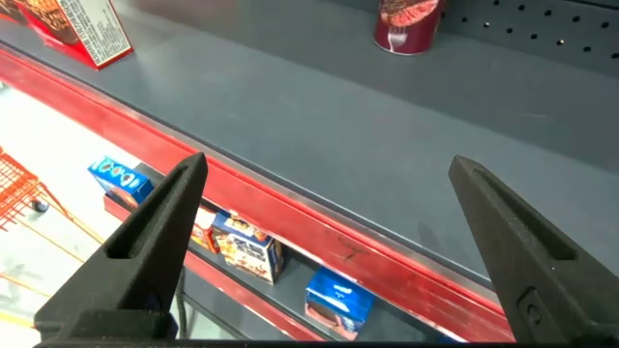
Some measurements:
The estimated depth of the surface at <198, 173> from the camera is 112 mm.
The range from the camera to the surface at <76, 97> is 345 mm.
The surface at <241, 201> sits 303 mm from the camera.
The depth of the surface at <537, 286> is 75 mm.
